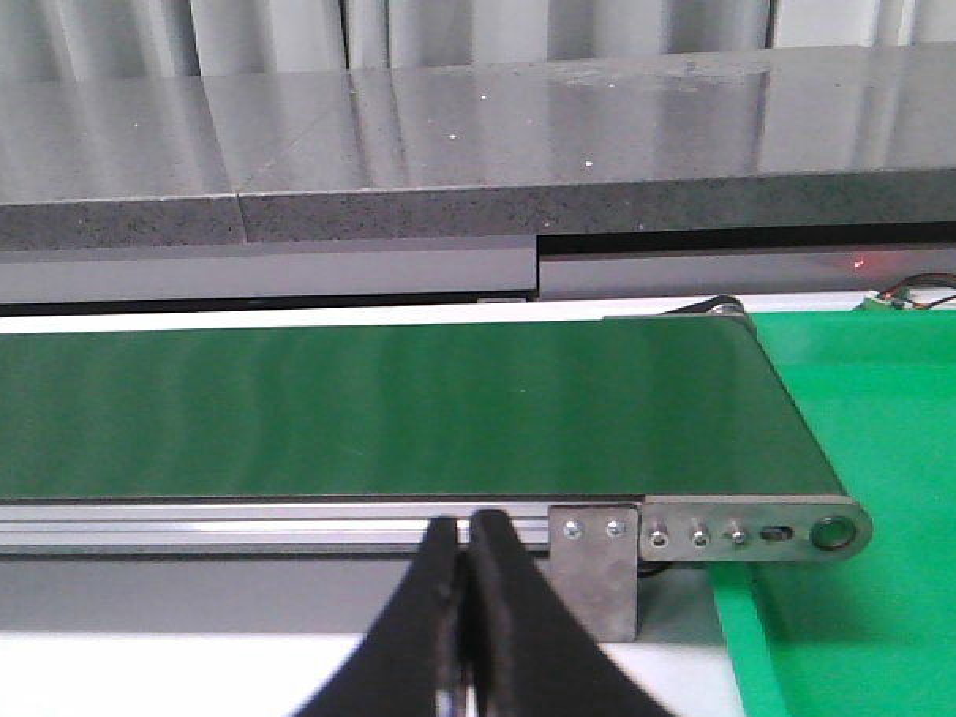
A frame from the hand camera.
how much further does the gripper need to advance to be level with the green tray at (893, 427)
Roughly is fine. About 30cm.
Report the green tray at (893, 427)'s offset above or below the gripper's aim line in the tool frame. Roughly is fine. Down by 12cm.
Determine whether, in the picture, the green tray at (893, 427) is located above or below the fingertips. Above.
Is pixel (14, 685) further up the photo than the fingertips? No.
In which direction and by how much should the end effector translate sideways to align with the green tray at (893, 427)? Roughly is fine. Right by 23cm.
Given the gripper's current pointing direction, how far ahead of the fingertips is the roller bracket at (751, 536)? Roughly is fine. About 15cm.
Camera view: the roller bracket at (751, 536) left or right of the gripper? Right.
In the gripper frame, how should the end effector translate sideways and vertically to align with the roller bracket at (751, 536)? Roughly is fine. Right by 10cm, then down by 9cm.
